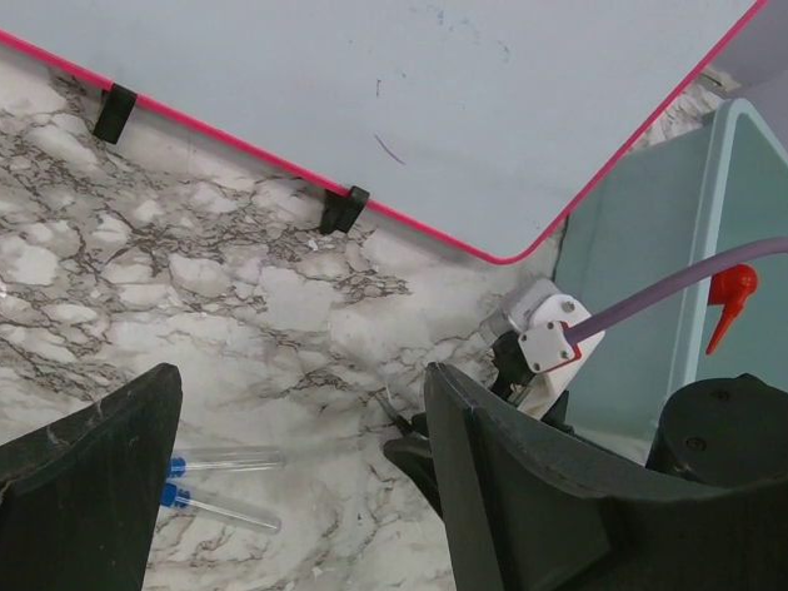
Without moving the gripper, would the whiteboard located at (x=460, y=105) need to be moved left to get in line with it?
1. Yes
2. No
1. Yes
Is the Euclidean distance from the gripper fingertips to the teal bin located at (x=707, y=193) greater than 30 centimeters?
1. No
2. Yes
2. Yes
